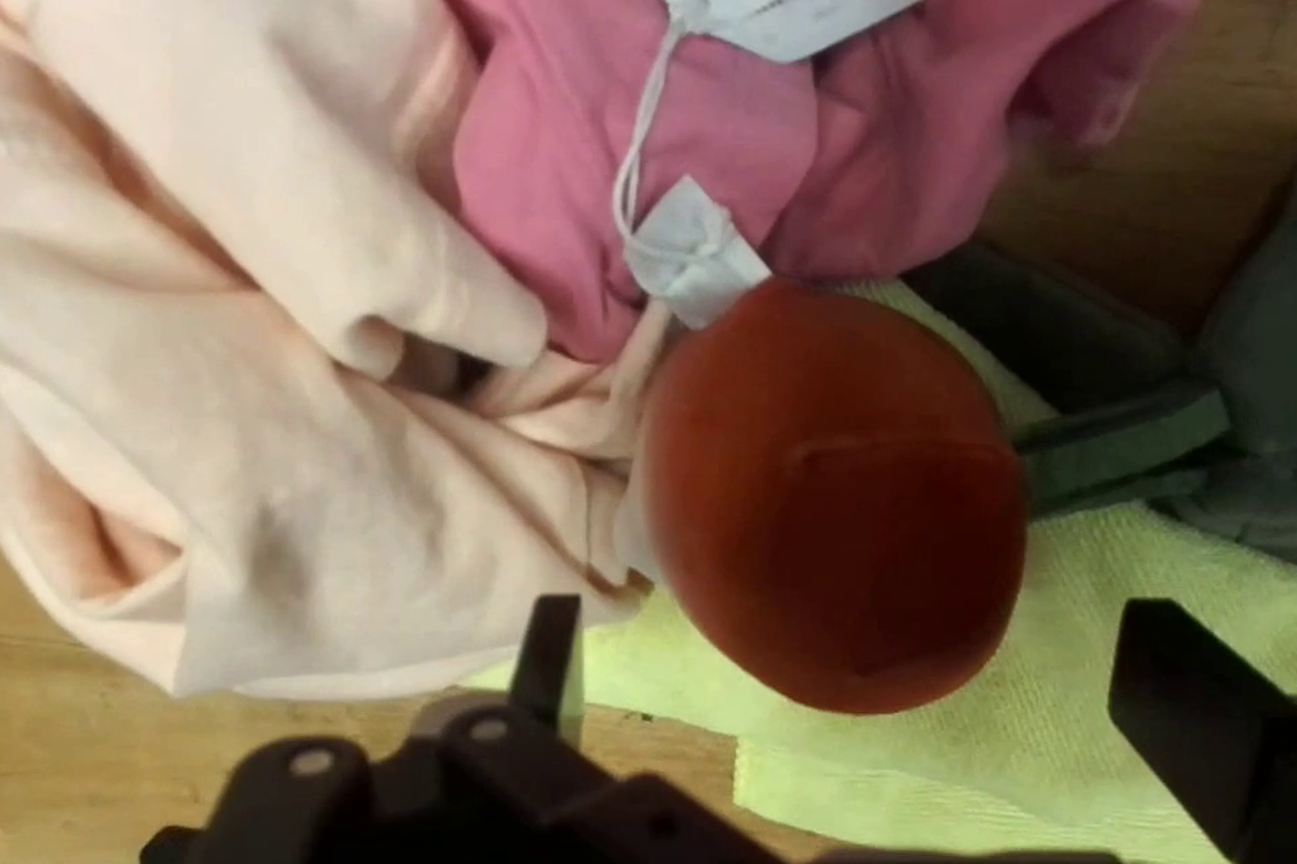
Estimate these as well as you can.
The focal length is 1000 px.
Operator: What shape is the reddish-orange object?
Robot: Rounded, like a ball
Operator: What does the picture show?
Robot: A robot gripper is over a wooden surface with a rounded reddish object, peach and pink fabrics with white tags, a yellow-green cloth and some dark grey-green material.
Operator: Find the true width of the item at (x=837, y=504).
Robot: 2.7 inches
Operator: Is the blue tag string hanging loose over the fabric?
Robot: The string is white, not blue.
